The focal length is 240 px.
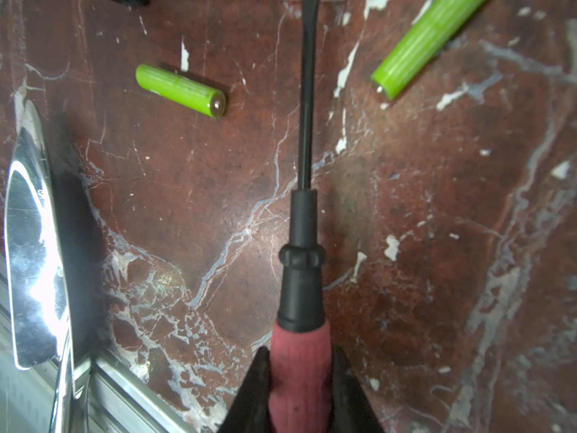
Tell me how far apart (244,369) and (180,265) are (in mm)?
61

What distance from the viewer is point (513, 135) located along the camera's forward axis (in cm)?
7.2

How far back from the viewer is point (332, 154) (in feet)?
0.307

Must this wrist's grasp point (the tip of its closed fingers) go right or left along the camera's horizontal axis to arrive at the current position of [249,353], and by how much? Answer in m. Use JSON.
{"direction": "left", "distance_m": 0.022}

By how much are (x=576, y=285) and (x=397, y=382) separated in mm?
67

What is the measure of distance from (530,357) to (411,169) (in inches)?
2.79

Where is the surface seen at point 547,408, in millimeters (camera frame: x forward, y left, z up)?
(78, -87, -60)

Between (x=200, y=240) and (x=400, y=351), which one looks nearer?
(x=400, y=351)

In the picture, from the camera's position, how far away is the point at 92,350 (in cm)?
17.6

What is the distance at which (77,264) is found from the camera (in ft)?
0.554

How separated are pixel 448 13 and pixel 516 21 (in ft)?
0.069

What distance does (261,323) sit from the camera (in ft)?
0.388

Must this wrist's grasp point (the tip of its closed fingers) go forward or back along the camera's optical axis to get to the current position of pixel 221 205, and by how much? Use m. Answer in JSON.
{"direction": "forward", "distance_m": 0.023}

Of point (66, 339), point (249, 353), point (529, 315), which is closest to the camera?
point (529, 315)

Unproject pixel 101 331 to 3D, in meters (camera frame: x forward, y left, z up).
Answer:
(0.170, 0.127, -0.073)

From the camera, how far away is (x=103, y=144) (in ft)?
0.465

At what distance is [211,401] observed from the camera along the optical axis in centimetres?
13.9

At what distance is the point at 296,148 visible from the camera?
0.325 ft

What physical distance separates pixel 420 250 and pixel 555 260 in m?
0.038

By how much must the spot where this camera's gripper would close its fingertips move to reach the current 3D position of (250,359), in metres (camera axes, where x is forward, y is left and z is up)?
(0.030, 0.021, -0.017)

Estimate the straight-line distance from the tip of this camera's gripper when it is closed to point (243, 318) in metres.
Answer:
0.037

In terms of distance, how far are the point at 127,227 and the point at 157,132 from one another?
0.056m

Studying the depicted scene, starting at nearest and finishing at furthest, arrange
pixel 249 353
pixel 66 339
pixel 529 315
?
pixel 529 315 → pixel 249 353 → pixel 66 339

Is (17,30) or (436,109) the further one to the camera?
(17,30)

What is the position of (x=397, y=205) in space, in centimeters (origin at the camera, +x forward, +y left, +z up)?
(8.7, -4.0, 0.4)

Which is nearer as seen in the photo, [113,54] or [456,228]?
[456,228]

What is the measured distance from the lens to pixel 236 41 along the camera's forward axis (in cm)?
10.2
